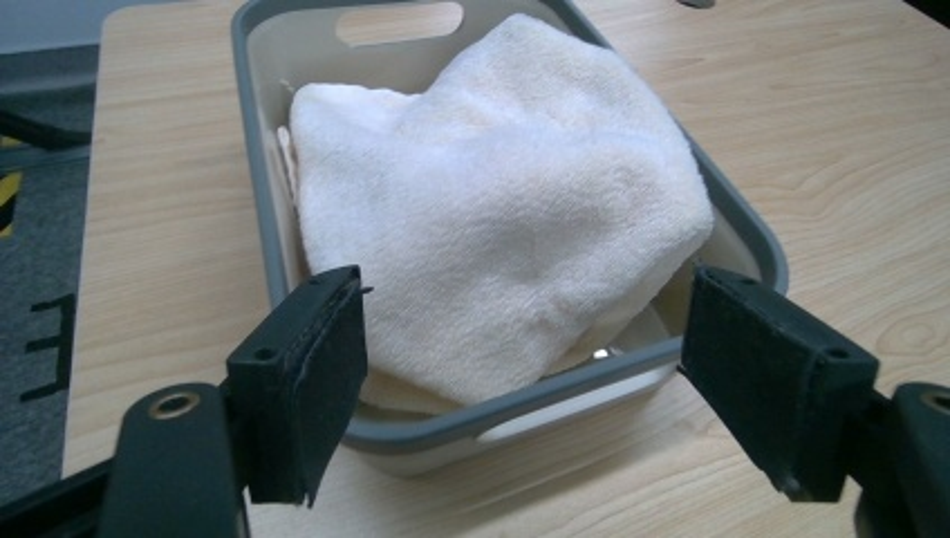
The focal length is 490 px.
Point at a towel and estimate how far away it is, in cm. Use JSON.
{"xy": [505, 202], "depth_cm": 17.7}
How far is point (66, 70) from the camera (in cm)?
124.4
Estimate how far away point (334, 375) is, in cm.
8.4
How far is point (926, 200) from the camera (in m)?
0.356
